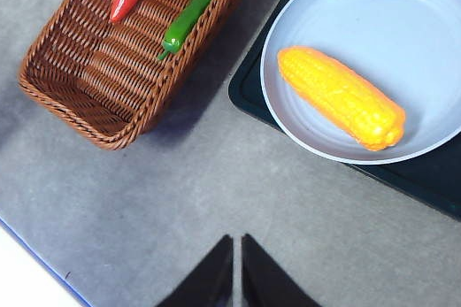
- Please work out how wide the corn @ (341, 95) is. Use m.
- 0.044 m.
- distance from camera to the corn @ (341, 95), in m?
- 0.331 m.
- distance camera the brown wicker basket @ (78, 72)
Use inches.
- 19.5 in.
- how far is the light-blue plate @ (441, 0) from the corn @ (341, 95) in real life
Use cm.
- 13.3 cm.
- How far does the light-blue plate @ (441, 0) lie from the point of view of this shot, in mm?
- 357 mm.
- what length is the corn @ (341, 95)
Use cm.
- 13.6 cm.
